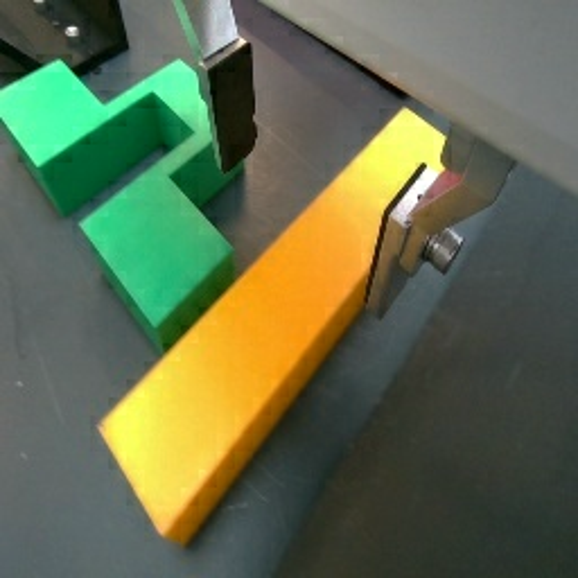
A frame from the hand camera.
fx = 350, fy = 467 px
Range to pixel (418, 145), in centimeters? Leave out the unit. 19.3
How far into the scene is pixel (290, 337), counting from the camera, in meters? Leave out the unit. 0.140
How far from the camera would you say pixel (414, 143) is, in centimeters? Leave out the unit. 19.4
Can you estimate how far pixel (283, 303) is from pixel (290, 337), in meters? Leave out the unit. 0.012
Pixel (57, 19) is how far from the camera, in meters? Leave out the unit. 0.283
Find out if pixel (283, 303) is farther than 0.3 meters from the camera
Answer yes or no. no
